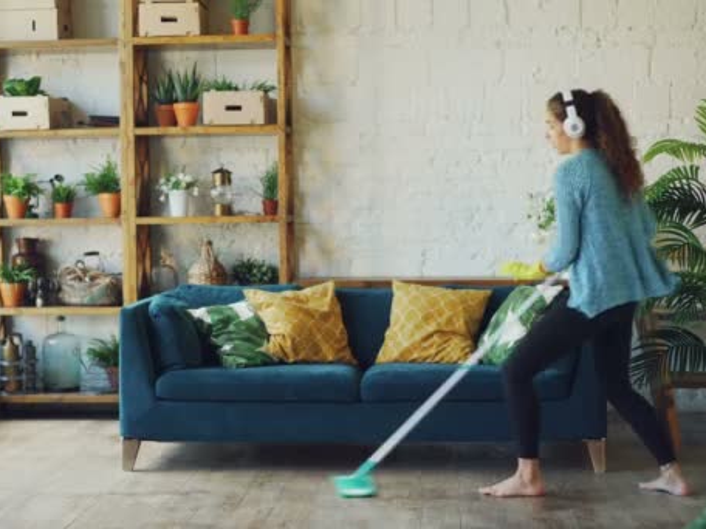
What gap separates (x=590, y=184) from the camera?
376cm

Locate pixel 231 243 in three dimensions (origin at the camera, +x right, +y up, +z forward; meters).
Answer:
(-0.64, 0.11, 5.86)

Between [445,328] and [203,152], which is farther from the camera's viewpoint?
[203,152]

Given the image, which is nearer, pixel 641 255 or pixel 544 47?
pixel 641 255

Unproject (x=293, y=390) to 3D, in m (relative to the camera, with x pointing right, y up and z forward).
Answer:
(-0.24, -0.50, 4.43)

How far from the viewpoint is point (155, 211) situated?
5889 mm

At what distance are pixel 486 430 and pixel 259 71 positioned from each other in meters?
2.37

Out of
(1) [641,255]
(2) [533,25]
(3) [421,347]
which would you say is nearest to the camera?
(1) [641,255]

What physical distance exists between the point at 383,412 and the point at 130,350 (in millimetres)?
1048

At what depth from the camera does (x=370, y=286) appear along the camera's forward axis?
5410 mm

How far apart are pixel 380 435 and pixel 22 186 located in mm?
2462

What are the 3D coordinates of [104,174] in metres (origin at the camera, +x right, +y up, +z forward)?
(-1.29, 0.47, 5.71)

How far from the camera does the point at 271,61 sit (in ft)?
18.9

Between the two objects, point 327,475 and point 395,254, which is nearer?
point 327,475

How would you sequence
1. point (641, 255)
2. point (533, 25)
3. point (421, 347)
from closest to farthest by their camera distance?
point (641, 255) → point (421, 347) → point (533, 25)

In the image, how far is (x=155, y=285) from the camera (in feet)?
18.7

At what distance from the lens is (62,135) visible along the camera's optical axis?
18.4 feet

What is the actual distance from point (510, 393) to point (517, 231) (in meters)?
1.90

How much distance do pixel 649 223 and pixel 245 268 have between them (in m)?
2.41

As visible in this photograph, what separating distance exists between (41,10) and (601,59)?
112 inches

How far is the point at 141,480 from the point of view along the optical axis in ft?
14.2

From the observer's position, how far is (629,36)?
559cm

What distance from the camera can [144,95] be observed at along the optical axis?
573 centimetres
